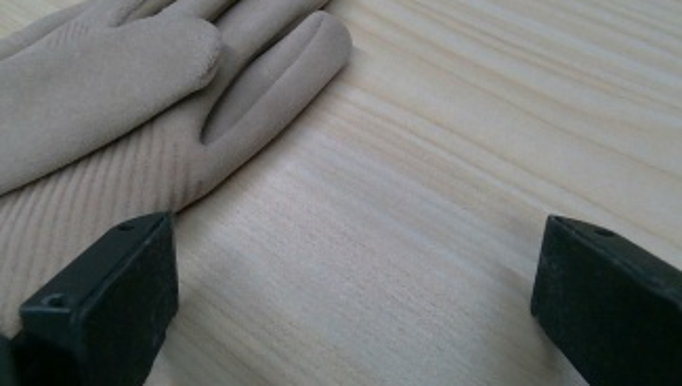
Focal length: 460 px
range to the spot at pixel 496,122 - 133 millimetres.
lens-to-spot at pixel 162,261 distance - 80 millimetres.
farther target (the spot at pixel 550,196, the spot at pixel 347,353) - The spot at pixel 550,196.
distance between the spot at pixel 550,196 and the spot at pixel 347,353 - 67 millimetres.
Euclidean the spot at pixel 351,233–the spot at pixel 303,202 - 15 millimetres.
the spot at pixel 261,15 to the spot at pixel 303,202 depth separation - 25 millimetres.
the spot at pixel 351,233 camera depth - 114 millimetres.
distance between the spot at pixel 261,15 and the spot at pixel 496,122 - 78 millimetres.
